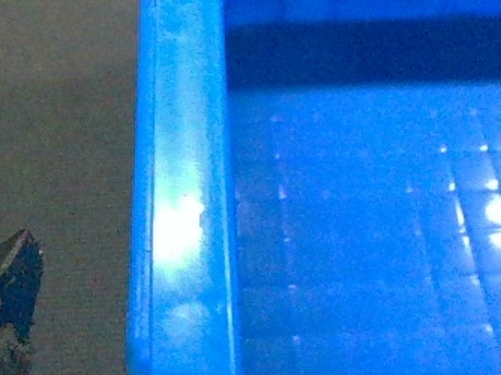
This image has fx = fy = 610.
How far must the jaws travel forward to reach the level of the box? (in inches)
10.1
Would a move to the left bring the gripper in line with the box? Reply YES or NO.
NO
